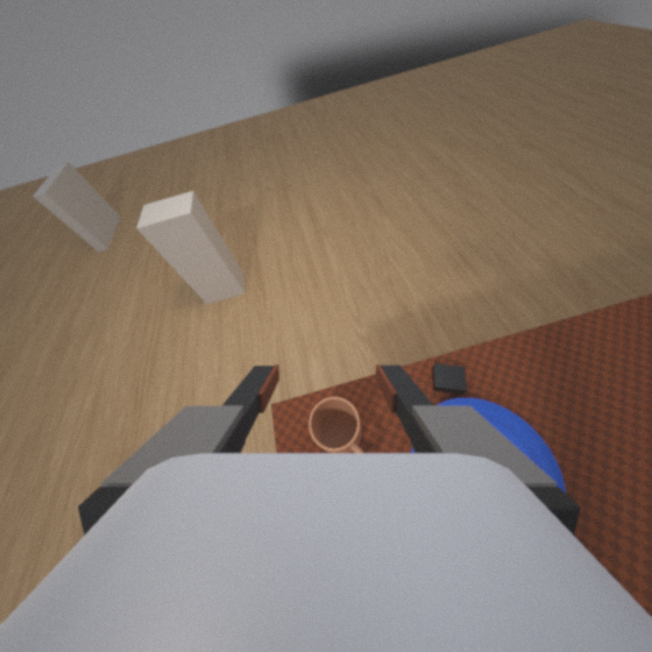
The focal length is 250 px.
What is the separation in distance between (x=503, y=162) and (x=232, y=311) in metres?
2.40

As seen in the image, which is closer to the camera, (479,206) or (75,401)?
(75,401)

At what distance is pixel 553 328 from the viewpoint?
47.9cm

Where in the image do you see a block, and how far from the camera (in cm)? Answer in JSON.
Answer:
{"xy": [448, 378], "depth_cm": 43.7}

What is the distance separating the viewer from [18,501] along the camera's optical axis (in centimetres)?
116.9

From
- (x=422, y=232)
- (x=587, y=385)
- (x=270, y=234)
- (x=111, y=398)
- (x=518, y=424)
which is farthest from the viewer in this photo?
(x=270, y=234)

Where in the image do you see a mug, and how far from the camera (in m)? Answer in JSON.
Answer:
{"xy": [335, 426], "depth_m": 0.442}

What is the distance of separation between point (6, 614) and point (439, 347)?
2.08m

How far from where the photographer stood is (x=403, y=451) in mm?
409

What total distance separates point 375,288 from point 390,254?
305 mm

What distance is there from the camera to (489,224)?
1.65m

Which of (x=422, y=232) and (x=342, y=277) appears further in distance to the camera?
(x=422, y=232)

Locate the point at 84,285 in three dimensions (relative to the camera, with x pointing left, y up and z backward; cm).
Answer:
(193.5, 32.2, -198.2)

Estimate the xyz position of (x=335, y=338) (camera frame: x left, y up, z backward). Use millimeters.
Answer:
(-55, -68, -1370)

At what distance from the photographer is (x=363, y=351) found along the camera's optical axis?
1303 millimetres

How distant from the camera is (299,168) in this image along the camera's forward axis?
8.063 feet

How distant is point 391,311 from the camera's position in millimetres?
1406

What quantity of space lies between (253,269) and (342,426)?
155.7 centimetres

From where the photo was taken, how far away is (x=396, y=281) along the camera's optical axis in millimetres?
1517
